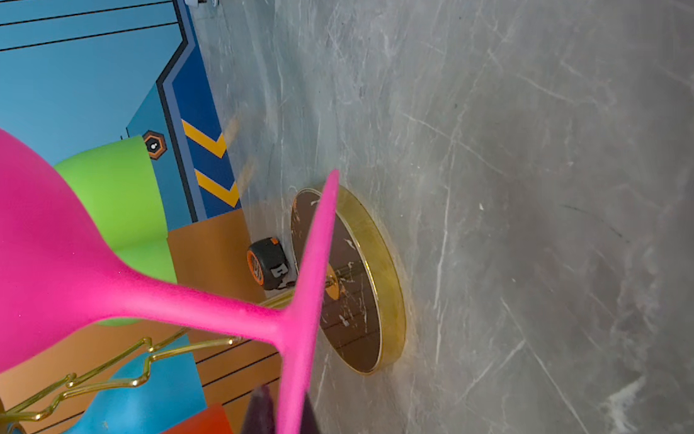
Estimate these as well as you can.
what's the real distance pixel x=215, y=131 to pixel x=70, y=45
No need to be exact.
Around 26 centimetres.
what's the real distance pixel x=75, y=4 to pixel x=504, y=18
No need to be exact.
Around 70 centimetres.
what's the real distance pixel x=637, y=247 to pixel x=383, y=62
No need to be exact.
Around 16 centimetres.
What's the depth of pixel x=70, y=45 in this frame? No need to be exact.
Around 60 centimetres.
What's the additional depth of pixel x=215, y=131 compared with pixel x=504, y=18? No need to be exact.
Around 51 centimetres.
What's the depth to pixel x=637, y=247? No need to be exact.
Around 18 centimetres.
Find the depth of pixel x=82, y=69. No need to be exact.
Around 60 centimetres.
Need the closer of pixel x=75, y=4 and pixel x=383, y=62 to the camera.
Pixel x=383, y=62.
